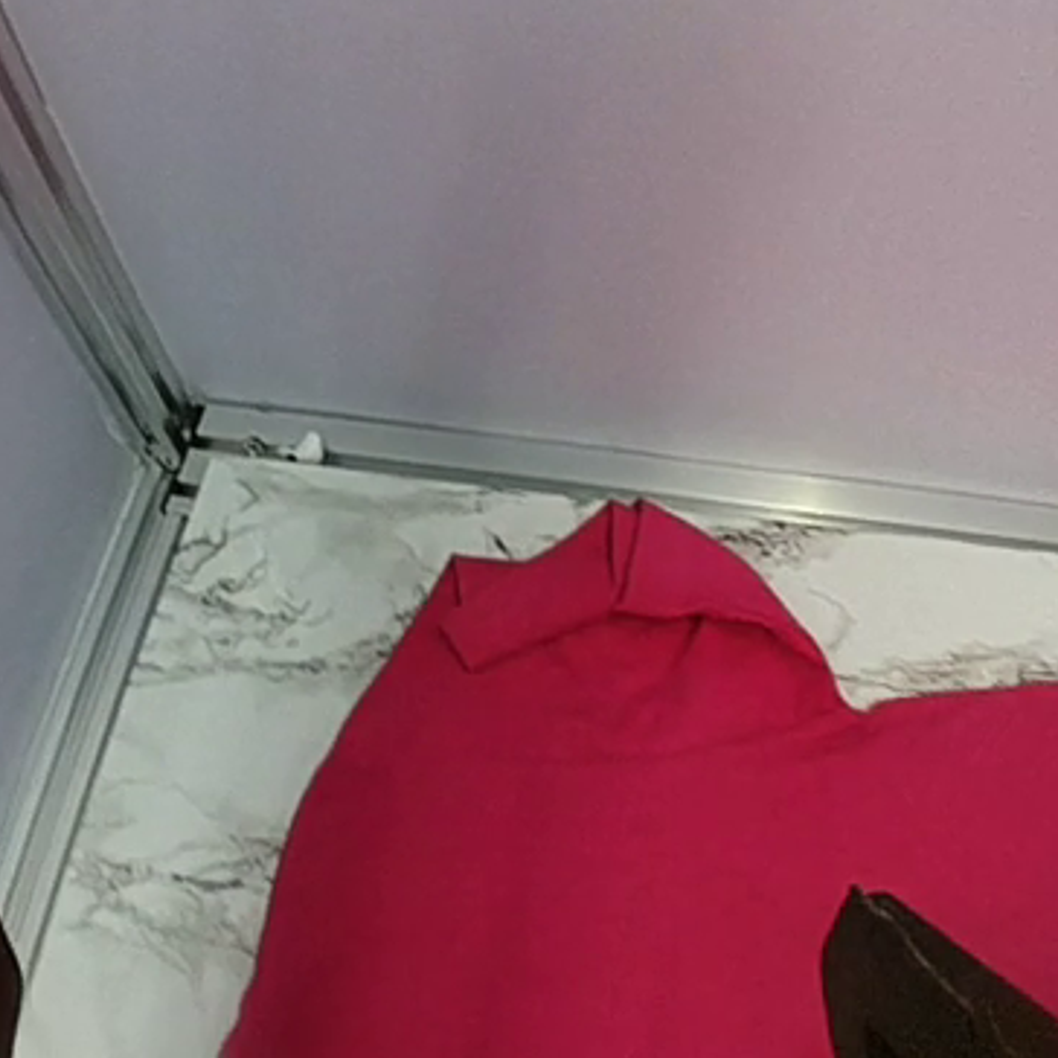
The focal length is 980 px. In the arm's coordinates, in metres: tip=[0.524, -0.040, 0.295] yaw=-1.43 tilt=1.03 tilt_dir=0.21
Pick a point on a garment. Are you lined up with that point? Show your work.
Garment: at (597, 812)
Where the gripper would land if it went straight down: (516, 1020)
Error right in the image ≈ 0.036 m
Error up in the image ≈ 0.081 m
Image right, in the arm's axes = (cos(yaw), sin(yaw)) = (cos(-1.43), sin(-1.43)) = (0.140, -0.990)
Image up, in the arm's axes = (-sin(yaw), cos(yaw)) = (0.990, 0.140)
Move = error right · image right + error up · image up = 0.036 · (0.140, -0.990) + 0.081 · (0.990, 0.140) = (0.085, -0.024) m
Goal = tip + move = (0.524, -0.040) + (0.085, -0.024) = (0.609, -0.064) m
Length of the move = √(0.085² + (-0.024)²) = 0.088 m
Lined up (within 0.02 m)? 0.088 ≥ 0.02, so no
